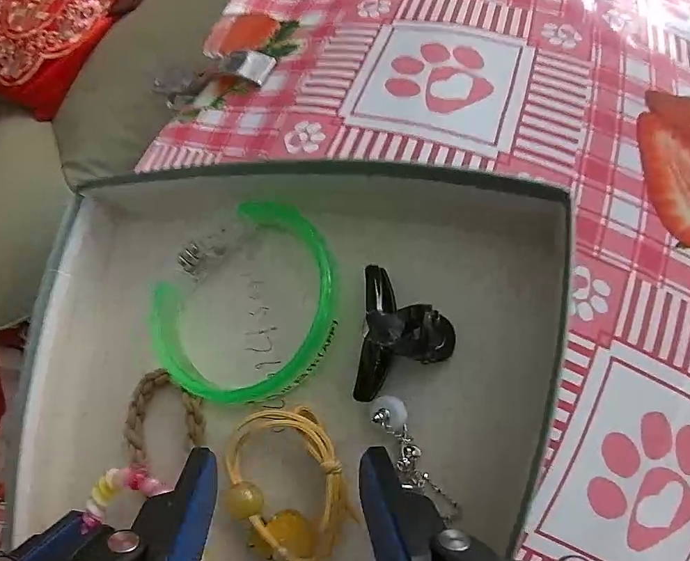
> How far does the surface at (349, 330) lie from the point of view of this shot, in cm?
~15 cm
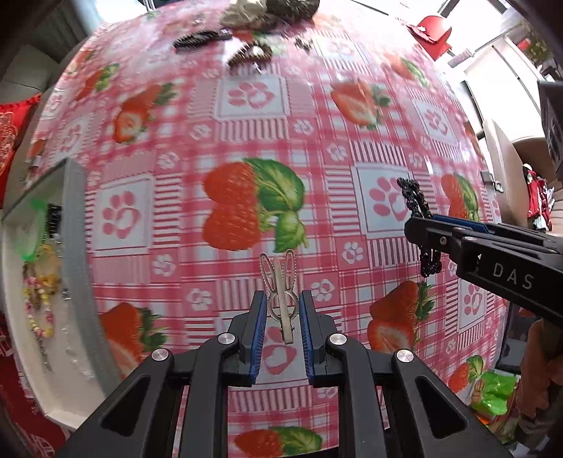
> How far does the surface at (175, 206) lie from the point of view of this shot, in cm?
~17 cm
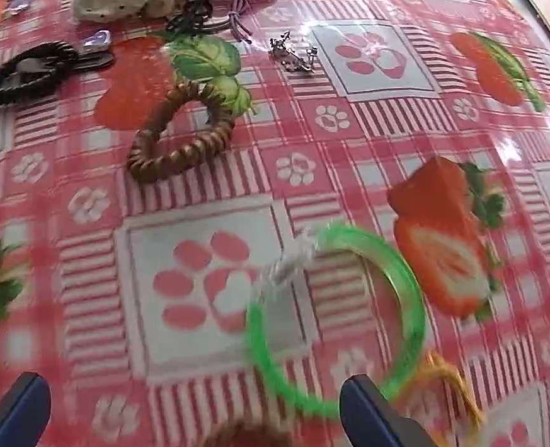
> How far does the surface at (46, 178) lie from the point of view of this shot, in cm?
~17 cm
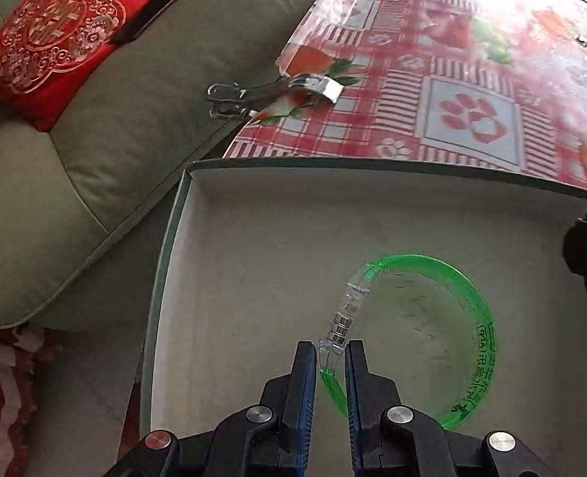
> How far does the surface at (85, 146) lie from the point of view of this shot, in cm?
~38 cm
